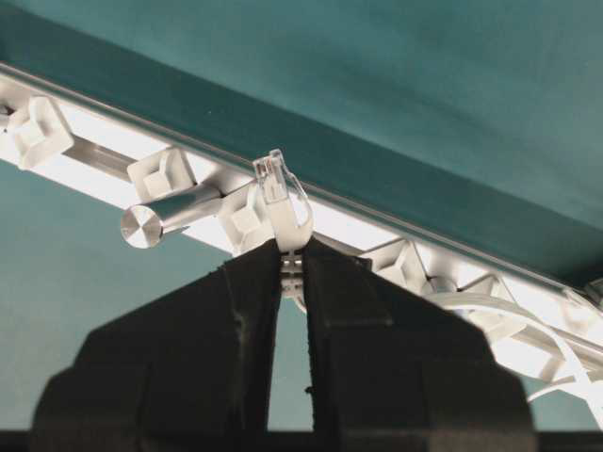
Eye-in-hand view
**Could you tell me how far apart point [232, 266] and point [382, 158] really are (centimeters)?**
Close to 11.5 centimeters.

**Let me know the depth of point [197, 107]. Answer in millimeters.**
Approximately 234 millimeters.

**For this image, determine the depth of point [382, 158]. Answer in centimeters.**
22.5 centimeters, roughly.

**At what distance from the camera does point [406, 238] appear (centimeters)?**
It's 19.7 centimeters away.

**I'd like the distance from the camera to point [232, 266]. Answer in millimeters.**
Its depth is about 124 millimeters.

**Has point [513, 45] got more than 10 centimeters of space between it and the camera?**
Yes.

